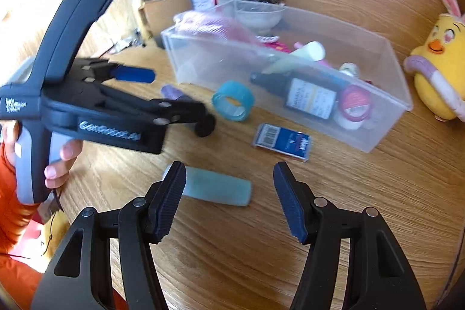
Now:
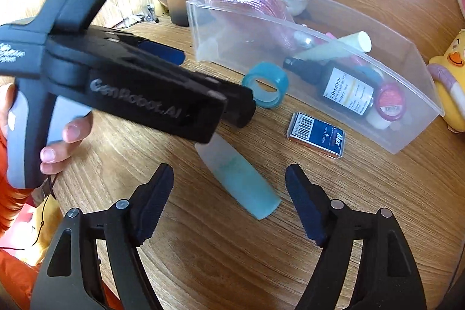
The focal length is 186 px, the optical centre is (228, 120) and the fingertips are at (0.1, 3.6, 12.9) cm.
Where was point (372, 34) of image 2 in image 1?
[345, 36]
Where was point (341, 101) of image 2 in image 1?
[304, 108]
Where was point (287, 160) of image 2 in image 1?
[254, 166]
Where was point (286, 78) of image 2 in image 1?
[250, 93]
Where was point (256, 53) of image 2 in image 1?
[228, 71]
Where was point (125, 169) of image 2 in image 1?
[119, 181]
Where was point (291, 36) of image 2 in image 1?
[255, 54]
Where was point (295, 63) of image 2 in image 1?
[258, 78]
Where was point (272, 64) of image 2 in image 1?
[237, 82]
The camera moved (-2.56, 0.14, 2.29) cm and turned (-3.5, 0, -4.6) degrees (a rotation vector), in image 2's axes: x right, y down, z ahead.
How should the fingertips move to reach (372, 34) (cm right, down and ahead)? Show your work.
Match in image 1: (345, 36)
Lens distortion: too large to triangulate
Depth ~ 17.9 cm
Right of the camera ~ 20.1 cm
Down from the camera ~ -12.0 cm
Offset = (right, down, depth) - fingertips = (20.1, -12.0, 17.9) - (0.1, 3.6, 12.9) = (20.0, -15.6, 5.0) cm
If I closed now, would that point be between the fingertips? no
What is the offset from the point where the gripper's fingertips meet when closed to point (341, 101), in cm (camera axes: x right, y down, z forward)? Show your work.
Match in image 1: (304, 108)
Lens distortion: too large to triangulate
Depth ~ 13.8 cm
Right of the camera ~ 9.7 cm
Down from the camera ~ -1.7 cm
Offset = (right, down, depth) - fingertips = (9.7, -1.7, 13.8) - (0.1, 3.6, 12.9) = (9.6, -5.3, 0.9) cm
If I closed now, would that point be between the fingertips? no
